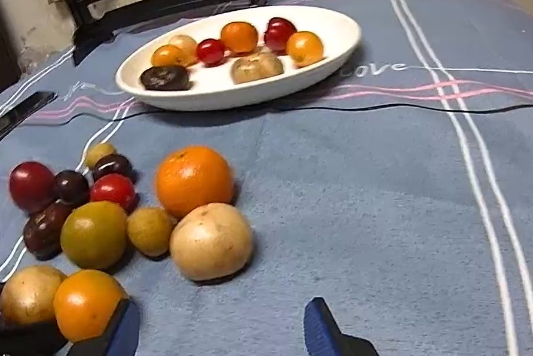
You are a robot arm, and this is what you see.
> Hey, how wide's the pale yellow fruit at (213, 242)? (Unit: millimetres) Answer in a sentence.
Edge to edge, the pale yellow fruit at (213, 242) spans 41 millimetres.
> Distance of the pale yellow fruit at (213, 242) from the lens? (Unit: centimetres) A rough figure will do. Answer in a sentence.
The pale yellow fruit at (213, 242) has a depth from the camera of 17 centimetres.
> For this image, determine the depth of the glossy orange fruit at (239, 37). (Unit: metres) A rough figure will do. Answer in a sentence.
From the lens, the glossy orange fruit at (239, 37) is about 0.36 metres away.
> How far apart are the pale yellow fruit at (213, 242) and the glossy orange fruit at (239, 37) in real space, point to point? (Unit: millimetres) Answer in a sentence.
The straight-line distance between the pale yellow fruit at (213, 242) and the glossy orange fruit at (239, 37) is 280 millimetres.
